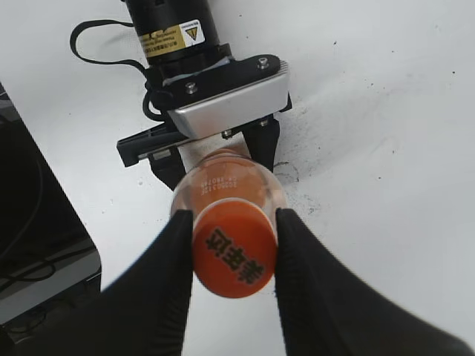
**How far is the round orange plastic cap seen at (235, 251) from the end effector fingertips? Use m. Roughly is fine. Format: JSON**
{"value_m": 0.01}

